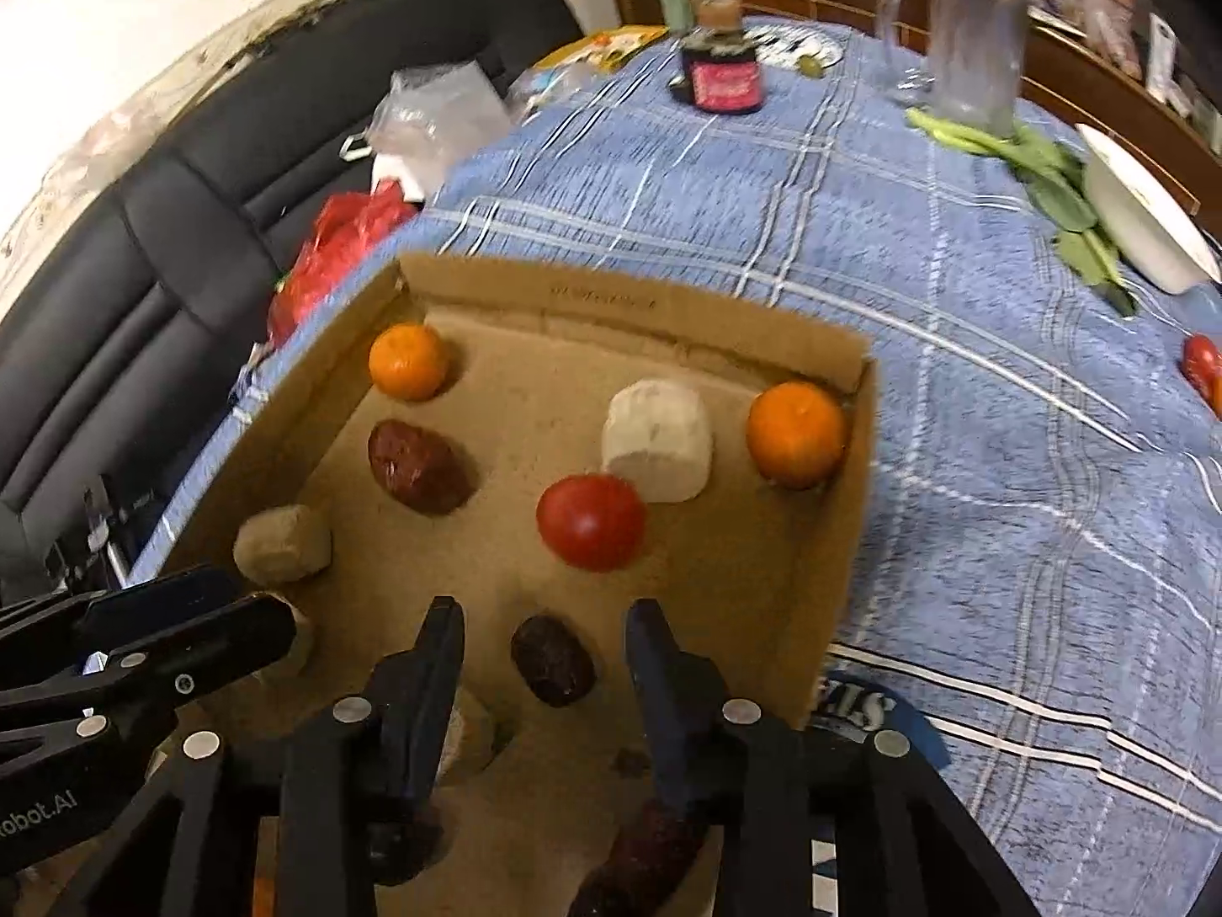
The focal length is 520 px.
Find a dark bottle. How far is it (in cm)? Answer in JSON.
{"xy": [721, 67], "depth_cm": 24.8}
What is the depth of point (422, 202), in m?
0.67
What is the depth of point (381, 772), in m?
0.07
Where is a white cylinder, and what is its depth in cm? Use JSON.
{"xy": [657, 444], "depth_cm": 14.4}
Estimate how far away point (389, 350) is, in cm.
19.7
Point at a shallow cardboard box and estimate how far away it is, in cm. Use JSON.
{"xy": [842, 553], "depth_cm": 11.7}
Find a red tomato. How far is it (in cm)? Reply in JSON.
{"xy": [592, 524], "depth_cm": 14.1}
